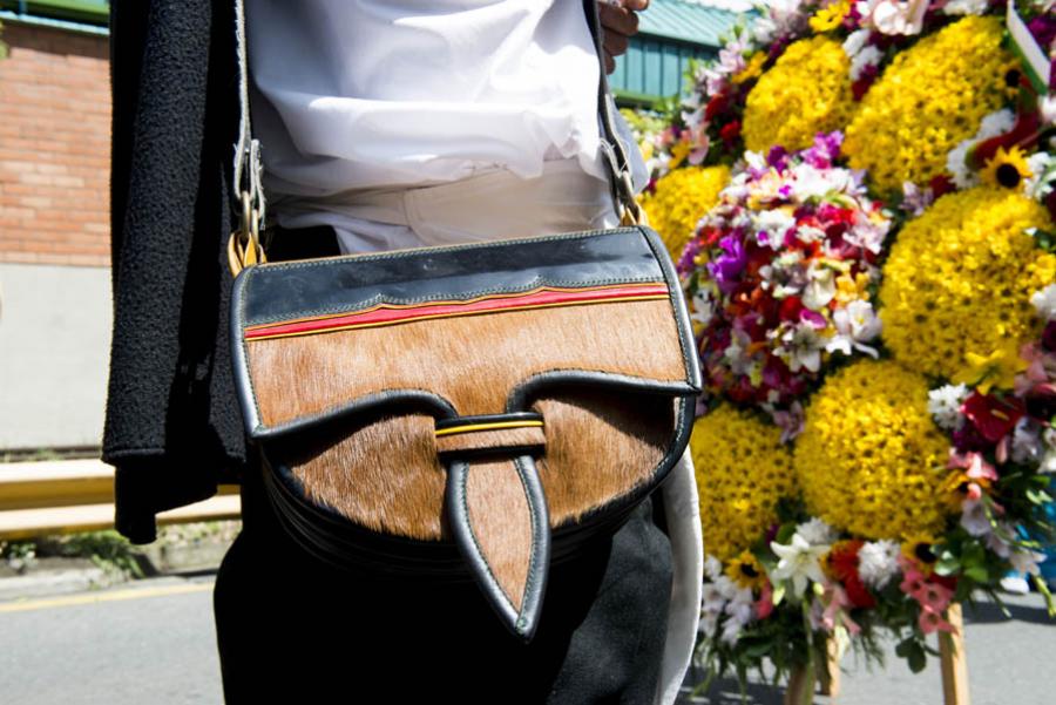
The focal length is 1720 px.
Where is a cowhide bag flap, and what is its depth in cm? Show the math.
Pixel: (467, 401)
Endpoints: (245, 419), (699, 380)
Size in the image = √((699 − 245)² + (419 − 380)²) = 456 px
Real size ≈ 30.2 cm
Distance = focal length × real size / size in the image = 1720 × 30.2 / 456 = 113.9 cm
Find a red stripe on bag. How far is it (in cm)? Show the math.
Pixel: (457, 310)
Endpoints: (245, 331), (664, 285)
Size in the image = √((664 − 245)² + (331 − 285)²) = 422 px
Real size ≈ 28.5 cm
Distance = focal length × real size / size in the image = 1720 × 28.5 / 422 = 116.2 cm
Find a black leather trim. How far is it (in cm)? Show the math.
Pixel: (451, 273)
Endpoints: (250, 295), (651, 252)
Size in the image = √((651 − 250)² + (295 − 252)²) = 403 px
Real size ≈ 28.0 cm
Distance = focal length × real size / size in the image = 1720 × 28.0 / 403 = 119.5 cm
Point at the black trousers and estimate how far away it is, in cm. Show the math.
Pixel: (435, 625)
Endpoints: (214, 608), (664, 632)
Size in the image = √((664 − 214)² + (632 − 608)²) = 451 px
Real size ≈ 32.6 cm
Distance = focal length × real size / size in the image = 1720 × 32.6 / 451 = 124.3 cm
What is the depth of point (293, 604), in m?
1.24
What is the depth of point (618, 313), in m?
1.18
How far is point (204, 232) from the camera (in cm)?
124.7
